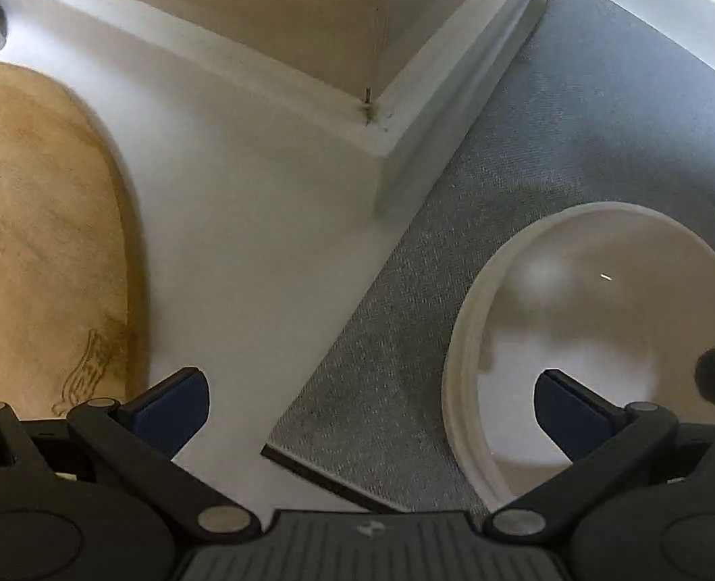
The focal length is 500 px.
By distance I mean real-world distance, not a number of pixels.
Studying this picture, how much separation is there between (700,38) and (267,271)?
297 millimetres

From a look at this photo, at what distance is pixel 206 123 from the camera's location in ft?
0.683

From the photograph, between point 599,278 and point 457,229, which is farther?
point 457,229

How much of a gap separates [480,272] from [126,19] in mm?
181

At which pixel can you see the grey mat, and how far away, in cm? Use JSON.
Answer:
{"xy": [626, 153], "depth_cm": 21.1}

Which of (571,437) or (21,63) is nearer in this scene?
(571,437)

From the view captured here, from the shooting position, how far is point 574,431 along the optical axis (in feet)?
0.376

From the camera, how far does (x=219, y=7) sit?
15.2cm

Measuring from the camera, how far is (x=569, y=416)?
0.386 ft

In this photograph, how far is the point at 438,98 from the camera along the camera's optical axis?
6.98 inches

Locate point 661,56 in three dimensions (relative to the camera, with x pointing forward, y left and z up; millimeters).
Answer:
(230, -179, 134)

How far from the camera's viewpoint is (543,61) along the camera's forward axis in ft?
0.709

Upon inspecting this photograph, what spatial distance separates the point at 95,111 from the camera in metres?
0.222

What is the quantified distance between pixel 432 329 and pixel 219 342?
82 millimetres

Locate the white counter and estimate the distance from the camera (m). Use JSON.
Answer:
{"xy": [254, 234], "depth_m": 0.204}

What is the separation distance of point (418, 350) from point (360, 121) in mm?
85

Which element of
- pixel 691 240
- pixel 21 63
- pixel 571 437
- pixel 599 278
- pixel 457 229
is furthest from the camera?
pixel 21 63

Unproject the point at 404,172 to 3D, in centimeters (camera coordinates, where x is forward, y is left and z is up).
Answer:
(19.8, -1.9, 4.8)

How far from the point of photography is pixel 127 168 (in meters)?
0.213
